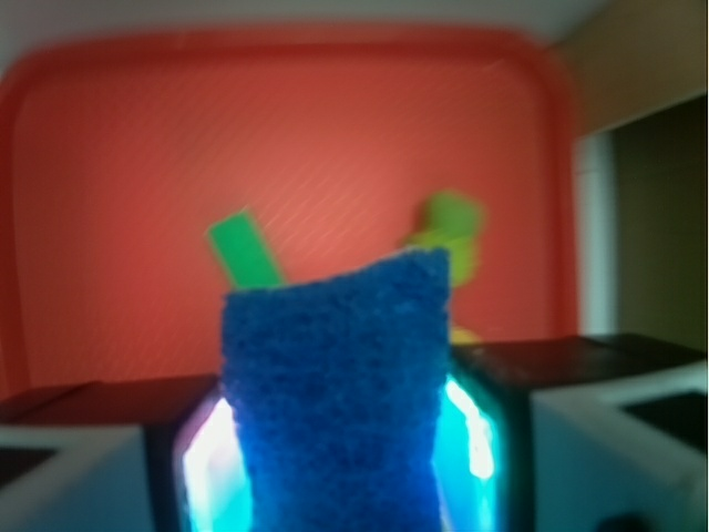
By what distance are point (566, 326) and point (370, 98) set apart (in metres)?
0.205

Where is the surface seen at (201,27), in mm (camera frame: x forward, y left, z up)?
(218, 85, 153)

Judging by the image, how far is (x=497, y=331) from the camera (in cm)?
24.6

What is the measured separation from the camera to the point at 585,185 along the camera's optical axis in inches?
9.84

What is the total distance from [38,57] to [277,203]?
186 millimetres

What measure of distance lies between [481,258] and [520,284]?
1.32 inches

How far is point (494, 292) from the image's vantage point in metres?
0.245

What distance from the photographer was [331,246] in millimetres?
234

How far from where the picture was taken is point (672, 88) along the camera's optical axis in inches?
6.96

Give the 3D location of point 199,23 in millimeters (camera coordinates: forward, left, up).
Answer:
(218, 86, 155)

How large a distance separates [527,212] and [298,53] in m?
0.184

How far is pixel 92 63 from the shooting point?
0.218 m

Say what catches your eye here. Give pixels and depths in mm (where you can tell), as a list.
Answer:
- red tray (133, 165): 222 mm
- blue sponge (338, 389)

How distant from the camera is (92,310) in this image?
0.733 feet

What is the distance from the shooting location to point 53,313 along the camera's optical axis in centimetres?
22.1
